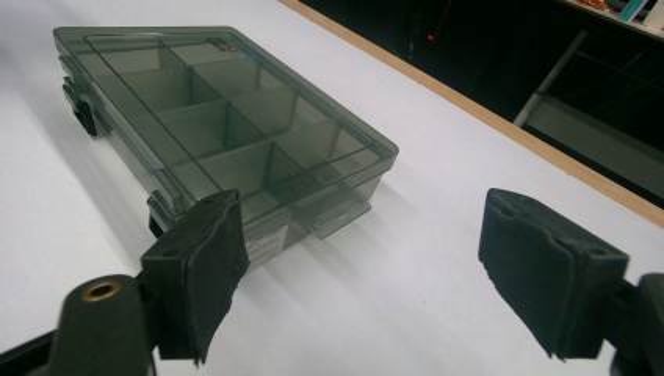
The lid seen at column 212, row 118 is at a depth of 22.2 centimetres.
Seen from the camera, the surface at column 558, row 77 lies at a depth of 142.8 centimetres.
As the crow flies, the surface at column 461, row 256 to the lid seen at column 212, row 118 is 19.2 centimetres.
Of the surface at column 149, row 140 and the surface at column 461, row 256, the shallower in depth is the surface at column 149, row 140.
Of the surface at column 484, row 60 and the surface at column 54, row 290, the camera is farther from the surface at column 484, row 60.
